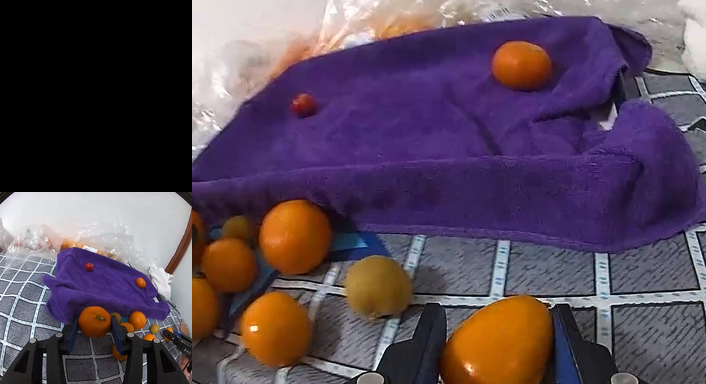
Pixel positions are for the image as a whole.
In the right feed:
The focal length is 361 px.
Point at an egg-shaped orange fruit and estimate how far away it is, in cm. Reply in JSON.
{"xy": [497, 356], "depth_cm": 9.7}
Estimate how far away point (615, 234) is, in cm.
14.4
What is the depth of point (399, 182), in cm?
15.5
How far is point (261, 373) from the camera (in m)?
0.128
